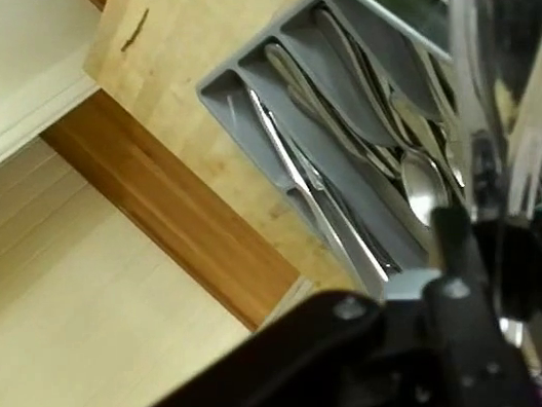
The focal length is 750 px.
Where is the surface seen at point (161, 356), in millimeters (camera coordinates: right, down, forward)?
(-437, 619, 3159)

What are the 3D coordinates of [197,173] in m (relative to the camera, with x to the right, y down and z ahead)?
(-0.079, -0.034, 0.839)

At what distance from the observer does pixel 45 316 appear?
10.215 feet

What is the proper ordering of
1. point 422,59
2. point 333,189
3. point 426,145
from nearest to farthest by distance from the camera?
point 422,59 < point 426,145 < point 333,189

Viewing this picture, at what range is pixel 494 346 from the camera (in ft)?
0.334

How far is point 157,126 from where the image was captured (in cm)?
82.2

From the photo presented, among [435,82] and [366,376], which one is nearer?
[366,376]

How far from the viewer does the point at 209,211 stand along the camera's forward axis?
8.890 feet

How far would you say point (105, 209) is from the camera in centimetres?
339.2

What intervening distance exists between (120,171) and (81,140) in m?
0.186

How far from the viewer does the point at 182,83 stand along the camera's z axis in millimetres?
748

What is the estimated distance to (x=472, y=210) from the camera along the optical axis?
165 millimetres

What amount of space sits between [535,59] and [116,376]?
3.089m

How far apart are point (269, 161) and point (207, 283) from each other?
8.084 feet

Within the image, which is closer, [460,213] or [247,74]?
[460,213]

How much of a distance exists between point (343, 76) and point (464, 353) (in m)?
0.492

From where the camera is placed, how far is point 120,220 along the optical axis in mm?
3382

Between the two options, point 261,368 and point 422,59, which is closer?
point 261,368

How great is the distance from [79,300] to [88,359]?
245 millimetres

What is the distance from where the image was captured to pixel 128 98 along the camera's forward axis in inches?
32.18

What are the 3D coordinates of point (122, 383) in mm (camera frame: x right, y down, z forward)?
(-575, 709, 3080)

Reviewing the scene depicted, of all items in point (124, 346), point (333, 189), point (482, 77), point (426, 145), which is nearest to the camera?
point (482, 77)

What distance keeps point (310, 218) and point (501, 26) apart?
0.537 m
